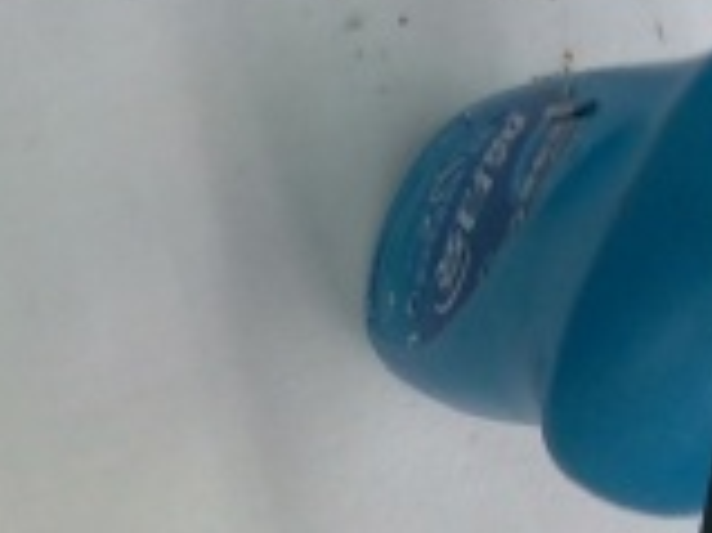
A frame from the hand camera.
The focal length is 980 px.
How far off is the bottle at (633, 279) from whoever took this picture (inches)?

I'd say 6.3 inches.

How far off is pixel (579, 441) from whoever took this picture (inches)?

I'd say 6.8 inches.

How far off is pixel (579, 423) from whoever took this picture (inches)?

I'd say 6.7 inches.

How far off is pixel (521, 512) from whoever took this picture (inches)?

I'd say 12.9 inches.

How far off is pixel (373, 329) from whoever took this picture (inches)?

I'd say 12.0 inches.

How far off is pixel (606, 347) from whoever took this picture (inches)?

I'd say 6.5 inches.

